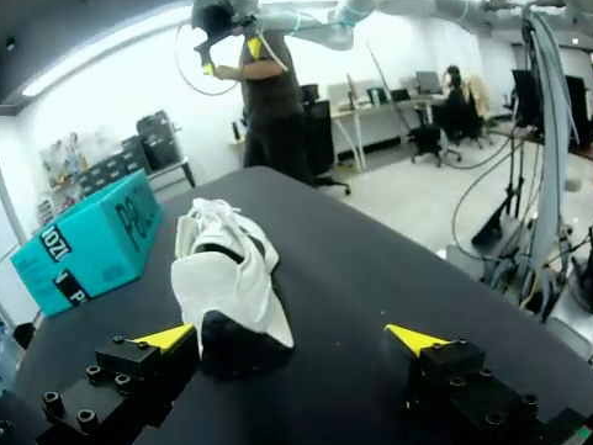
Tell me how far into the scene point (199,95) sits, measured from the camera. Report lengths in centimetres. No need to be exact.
Point (199,95) appears at a camera distance of 274 cm.
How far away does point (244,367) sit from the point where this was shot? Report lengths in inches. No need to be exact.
Point (244,367) lies at roughly 8 in from the camera.
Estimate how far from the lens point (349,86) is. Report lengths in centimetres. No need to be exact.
Relative to the camera, point (349,86) sits at a depth of 330 cm.
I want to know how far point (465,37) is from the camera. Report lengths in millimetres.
The camera is separated from point (465,37) by 3316 mm.
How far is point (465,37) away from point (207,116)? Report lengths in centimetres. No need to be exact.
The segment joining point (465,37) and point (207,116) has a length of 501 cm.
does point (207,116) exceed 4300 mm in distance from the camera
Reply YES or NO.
NO
